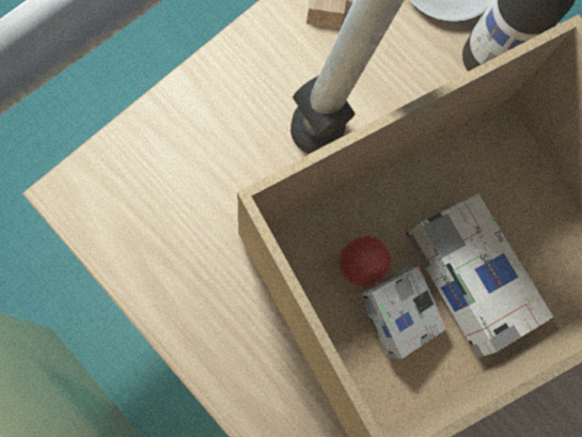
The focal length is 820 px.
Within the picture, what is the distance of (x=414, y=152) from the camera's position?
1050 millimetres

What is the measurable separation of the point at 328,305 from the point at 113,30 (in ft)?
2.049

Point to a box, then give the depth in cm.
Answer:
(403, 312), 95.4 cm

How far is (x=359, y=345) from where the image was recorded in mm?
995

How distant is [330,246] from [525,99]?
0.302m

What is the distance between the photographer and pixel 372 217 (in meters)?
1.029

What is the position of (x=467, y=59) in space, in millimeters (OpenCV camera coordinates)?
(226, -205, 1065)

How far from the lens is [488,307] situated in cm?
95.5

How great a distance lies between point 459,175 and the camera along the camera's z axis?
104.7cm

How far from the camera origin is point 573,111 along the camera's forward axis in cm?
94.2

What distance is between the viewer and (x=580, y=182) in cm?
100.6

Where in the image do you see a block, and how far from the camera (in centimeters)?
(327, 2), 103.9 centimeters

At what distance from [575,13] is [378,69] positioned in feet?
3.696

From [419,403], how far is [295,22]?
510 mm

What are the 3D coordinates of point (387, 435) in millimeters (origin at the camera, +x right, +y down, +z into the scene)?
(106, 239, 907)

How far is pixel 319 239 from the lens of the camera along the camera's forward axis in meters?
1.019
